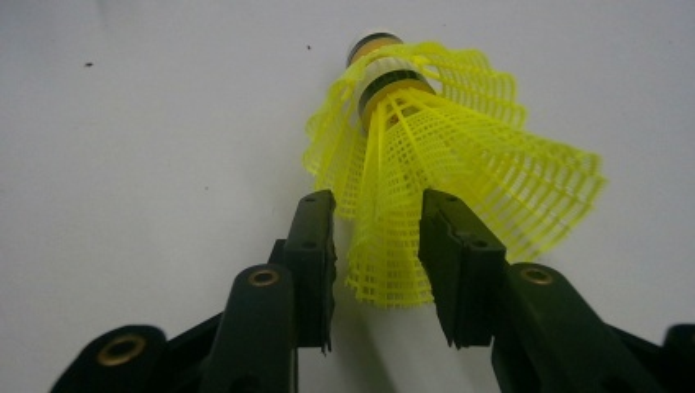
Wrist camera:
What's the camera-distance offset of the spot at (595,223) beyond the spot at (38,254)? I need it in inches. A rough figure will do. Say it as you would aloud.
One inch
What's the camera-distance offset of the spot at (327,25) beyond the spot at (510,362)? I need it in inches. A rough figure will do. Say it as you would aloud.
Five inches
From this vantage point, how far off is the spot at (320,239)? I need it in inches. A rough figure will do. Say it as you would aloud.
Three inches
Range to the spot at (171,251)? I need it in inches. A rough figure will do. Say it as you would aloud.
Four inches
